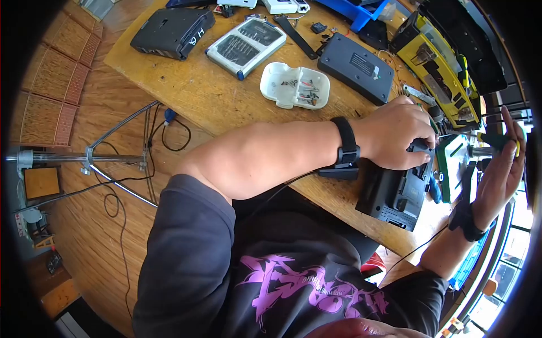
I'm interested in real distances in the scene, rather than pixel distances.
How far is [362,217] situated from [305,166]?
0.623 ft

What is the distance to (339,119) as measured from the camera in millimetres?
236

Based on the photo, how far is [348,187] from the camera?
1.038 feet

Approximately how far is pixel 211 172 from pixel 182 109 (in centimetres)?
17.0

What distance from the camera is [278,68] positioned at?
0.924 ft

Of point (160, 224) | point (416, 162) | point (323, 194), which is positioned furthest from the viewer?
point (323, 194)

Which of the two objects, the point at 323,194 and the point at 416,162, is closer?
the point at 416,162

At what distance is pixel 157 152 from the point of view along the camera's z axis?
3.282ft

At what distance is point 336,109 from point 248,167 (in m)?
0.211

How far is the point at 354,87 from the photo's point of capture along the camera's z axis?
29.4 cm

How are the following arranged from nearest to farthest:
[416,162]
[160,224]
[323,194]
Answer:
1. [160,224]
2. [416,162]
3. [323,194]

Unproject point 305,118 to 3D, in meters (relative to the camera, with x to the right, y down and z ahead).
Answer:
(0.060, -0.098, 0.306)

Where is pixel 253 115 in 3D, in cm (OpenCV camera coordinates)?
(-3.4, -10.2, 30.4)

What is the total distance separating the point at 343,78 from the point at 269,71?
0.483 ft

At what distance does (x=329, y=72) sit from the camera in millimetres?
295

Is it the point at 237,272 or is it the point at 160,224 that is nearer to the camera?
the point at 160,224

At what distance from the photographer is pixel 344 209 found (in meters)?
0.318

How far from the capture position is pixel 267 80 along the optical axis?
0.289 m

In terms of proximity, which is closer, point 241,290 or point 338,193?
point 241,290

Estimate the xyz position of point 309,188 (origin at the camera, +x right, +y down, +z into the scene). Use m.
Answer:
(0.067, 0.031, 0.313)

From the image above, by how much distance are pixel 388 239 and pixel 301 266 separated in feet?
0.759

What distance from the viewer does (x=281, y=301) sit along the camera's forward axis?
0.637 feet

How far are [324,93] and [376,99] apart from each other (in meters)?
0.119
